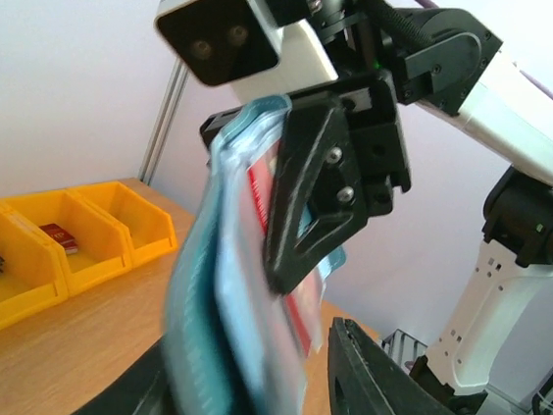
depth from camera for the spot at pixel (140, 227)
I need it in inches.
about 28.5 inches
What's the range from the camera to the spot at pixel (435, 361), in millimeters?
about 504 millimeters
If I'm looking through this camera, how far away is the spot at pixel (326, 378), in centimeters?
about 62.2 centimeters
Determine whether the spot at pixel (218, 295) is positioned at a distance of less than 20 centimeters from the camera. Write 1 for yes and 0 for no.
1
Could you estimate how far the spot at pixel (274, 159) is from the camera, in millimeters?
about 153 millimeters
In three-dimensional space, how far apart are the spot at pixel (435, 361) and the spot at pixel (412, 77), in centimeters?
about 40.5 centimeters
